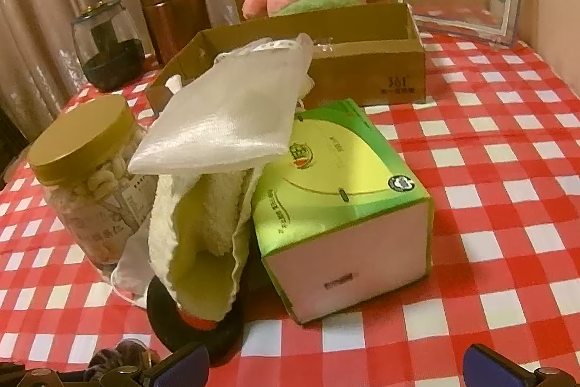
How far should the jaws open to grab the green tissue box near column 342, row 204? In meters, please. Around 0.093 meters.
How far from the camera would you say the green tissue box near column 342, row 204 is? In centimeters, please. Around 20.5 centimeters.
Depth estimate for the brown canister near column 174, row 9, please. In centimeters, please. Around 51.1 centimeters.
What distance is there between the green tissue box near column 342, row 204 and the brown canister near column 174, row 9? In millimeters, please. Around 548 millimeters.
